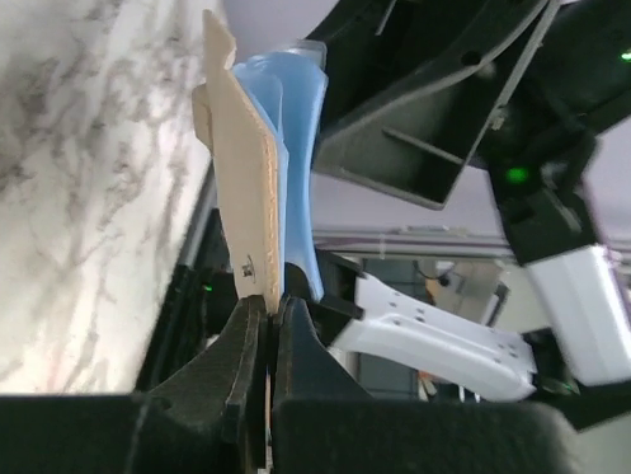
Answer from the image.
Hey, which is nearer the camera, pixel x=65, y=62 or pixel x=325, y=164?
pixel x=325, y=164

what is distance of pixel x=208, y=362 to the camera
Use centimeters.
9.1 cm

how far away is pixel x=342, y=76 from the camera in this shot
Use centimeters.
23.7 cm

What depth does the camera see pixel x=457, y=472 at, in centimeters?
3.0 cm

